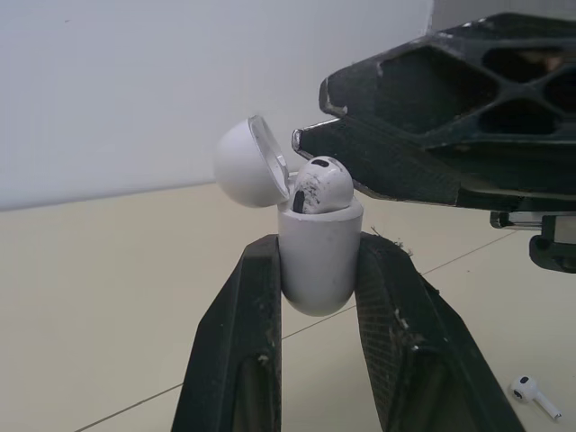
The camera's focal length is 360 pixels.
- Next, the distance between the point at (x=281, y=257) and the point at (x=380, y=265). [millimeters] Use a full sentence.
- The direct distance between the point at (x=281, y=257) and the point at (x=380, y=265) works out to 24 millimeters.
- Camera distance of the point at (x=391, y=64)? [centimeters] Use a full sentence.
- In camera coordinates, the point at (x=391, y=64) has a depth of 6.6 centimeters.
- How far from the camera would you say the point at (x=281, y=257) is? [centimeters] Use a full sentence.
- Along the camera's viewing axis, the point at (x=281, y=257) is 8.5 centimeters out.
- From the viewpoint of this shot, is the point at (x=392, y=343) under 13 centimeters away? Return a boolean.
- true
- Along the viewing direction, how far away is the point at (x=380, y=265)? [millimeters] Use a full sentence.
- Measured from the camera, the point at (x=380, y=265) is 74 millimeters away.
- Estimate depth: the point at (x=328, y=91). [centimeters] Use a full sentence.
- In this image, the depth of the point at (x=328, y=91) is roughly 7.6 centimeters.
